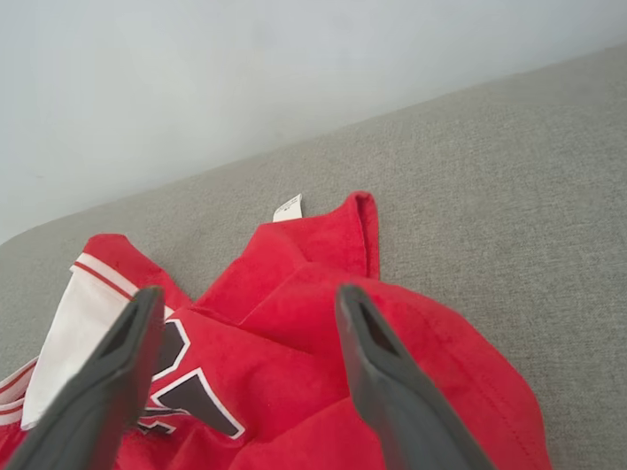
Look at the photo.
the camera and the garment at 274,448 less than 80 millimetres apart?
=> No.
Depth of pixel 91,225 from the viewer?
=> About 440 millimetres.
Looking at this photo, what's the depth of pixel 615,313?
=> About 208 millimetres.
From the camera, how far is pixel 451,122?
=> About 349 millimetres.
Are the camera and pixel 557,240 separated by more than 400 millimetres?
=> No.
